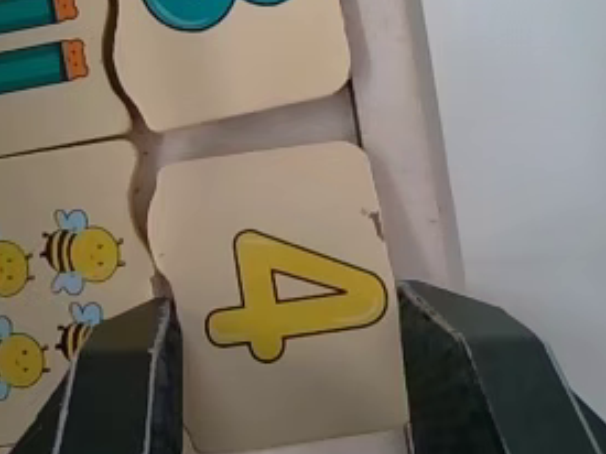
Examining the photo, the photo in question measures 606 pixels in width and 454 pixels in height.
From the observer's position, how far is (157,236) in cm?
10.2

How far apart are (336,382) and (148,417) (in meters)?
0.03

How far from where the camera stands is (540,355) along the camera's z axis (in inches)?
3.14

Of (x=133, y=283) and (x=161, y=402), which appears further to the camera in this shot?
(x=133, y=283)

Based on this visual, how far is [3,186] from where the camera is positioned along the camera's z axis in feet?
0.34

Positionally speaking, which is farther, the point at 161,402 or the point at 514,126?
the point at 514,126

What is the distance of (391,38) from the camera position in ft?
0.36

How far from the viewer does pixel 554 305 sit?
11.5 centimetres

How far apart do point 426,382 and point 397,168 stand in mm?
30

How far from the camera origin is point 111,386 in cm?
7.7

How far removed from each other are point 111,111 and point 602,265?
65mm

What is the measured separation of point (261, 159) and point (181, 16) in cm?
2.0

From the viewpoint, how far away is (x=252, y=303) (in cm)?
9.9

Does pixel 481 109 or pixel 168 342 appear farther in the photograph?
pixel 481 109

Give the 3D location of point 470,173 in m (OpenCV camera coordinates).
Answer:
(0.021, -0.007, 0.113)

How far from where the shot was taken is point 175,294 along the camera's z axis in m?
0.10

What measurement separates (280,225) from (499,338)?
3.0 cm

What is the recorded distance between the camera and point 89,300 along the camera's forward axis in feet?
0.34

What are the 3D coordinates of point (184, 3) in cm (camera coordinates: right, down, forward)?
(-1.5, -2.7, 10.5)

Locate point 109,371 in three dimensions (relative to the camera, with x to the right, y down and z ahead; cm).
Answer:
(-1.8, 1.4, 8.0)
